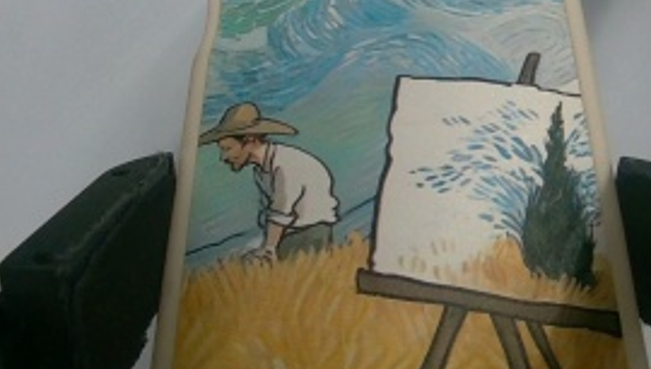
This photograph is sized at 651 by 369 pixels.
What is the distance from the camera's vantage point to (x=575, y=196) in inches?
3.16

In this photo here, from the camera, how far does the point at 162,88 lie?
219 millimetres

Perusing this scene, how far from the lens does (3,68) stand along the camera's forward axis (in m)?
0.23

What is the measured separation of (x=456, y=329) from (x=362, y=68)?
0.05 meters

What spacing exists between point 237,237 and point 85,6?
20.0 cm

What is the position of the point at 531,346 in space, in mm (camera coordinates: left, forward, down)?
(-29, 75, 23)

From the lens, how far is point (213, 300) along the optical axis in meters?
0.08

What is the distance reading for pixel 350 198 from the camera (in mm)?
84

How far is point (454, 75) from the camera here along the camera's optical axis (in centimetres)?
9.0

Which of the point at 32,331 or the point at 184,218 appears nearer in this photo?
the point at 32,331

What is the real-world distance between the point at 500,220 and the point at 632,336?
0.02 m

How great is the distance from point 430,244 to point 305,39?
44mm

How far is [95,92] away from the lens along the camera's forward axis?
0.719 feet

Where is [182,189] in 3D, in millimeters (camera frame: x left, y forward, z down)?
(24, 89, 1)

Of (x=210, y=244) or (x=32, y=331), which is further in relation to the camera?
(x=210, y=244)

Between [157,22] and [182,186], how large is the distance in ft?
0.55

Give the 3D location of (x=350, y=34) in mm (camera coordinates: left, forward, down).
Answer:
(-5, 95, -28)

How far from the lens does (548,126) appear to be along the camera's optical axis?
0.276 feet

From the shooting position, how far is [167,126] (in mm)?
212
